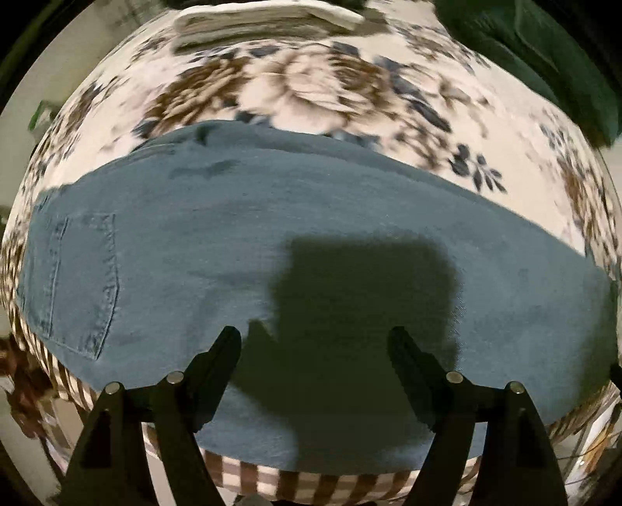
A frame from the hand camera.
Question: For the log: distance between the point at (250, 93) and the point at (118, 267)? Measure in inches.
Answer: ~8.8in

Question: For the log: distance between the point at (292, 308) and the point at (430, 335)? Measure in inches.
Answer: ~3.9in

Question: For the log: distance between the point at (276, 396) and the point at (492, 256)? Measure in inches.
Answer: ~8.0in

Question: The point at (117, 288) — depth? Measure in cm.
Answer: ~15.6cm

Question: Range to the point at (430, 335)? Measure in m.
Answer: ~0.148m

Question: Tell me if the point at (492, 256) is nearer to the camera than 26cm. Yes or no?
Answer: yes

